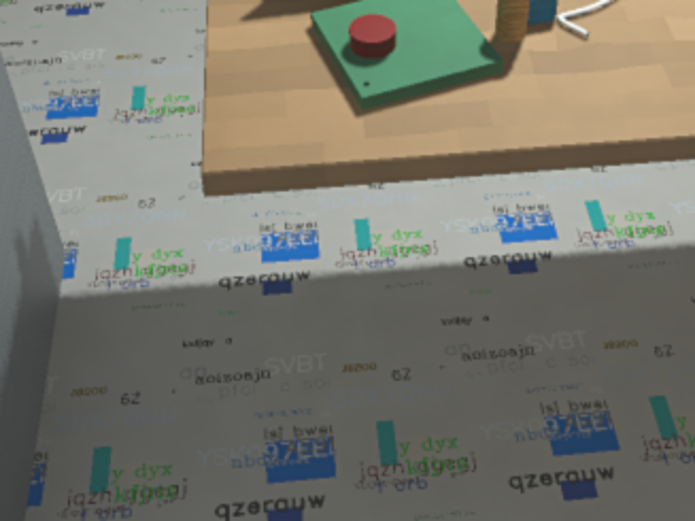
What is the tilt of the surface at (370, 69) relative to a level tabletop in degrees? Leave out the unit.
1
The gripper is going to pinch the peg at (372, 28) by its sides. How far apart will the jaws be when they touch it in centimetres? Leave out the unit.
4.4
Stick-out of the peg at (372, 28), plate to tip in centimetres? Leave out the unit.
1.9
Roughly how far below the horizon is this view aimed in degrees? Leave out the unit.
49
